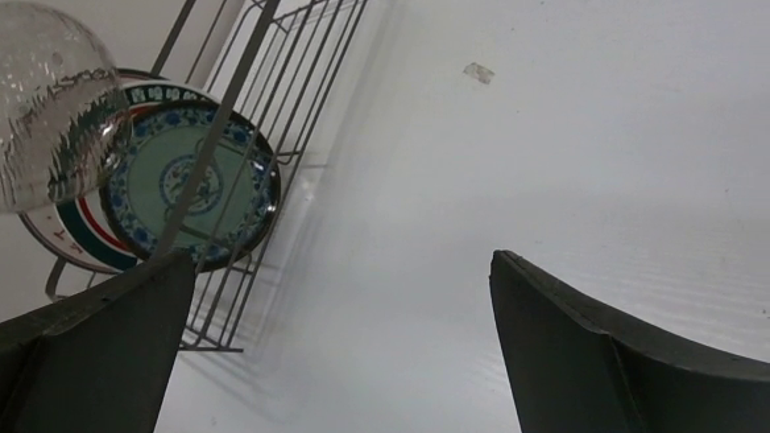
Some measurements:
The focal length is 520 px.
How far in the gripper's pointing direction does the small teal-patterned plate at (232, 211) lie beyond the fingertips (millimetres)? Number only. 205
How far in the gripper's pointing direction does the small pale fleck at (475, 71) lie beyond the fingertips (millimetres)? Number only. 222
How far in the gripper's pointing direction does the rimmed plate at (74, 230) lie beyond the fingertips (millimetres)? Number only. 177
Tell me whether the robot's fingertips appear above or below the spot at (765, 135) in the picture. Below.
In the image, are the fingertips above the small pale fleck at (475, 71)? Nope.
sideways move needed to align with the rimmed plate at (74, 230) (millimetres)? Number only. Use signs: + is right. -240
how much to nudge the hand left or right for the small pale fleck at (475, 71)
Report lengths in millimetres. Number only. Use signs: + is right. 86
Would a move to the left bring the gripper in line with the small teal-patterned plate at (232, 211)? Yep.
